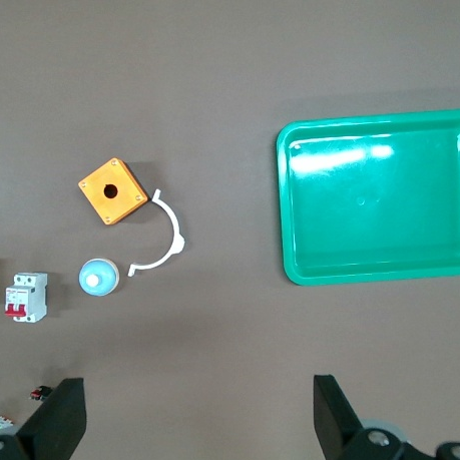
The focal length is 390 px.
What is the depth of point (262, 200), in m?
0.65
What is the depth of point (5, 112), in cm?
64.2
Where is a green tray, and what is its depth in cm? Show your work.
Pixel: (383, 195)
Edges: (379, 115), (390, 279)
Size in pixels = sqrt((390 - 379)**2 + (279 - 115)**2) = 164 px
Real size ~ 26.3 cm
Depth = focal length * real size / size in pixels = 390 * 26.3 / 164 = 62.5 cm
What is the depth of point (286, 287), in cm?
66.1
